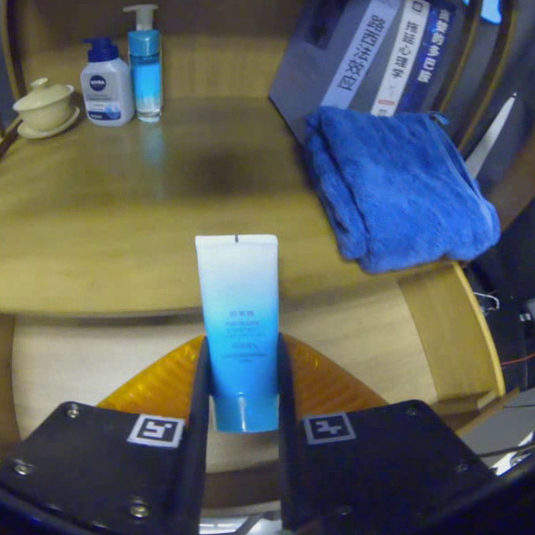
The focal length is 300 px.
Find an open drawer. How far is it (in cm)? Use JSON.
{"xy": [66, 353], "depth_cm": 25.8}
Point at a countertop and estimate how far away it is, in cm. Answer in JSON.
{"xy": [130, 197], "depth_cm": 26.0}
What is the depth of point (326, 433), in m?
0.057
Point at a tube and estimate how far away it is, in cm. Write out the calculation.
Location: (238, 326)
Edges: (205, 334), (278, 333)
Apparent size = sqrt((278 - 205)^2 + (334 - 333)^2) = 73 px
Actual size: about 3.3 cm
Distance = focal length * actual size / apparent size = 300 * 3.3 / 73 = 13.6 cm
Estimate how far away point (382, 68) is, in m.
0.259
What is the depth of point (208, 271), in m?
0.133
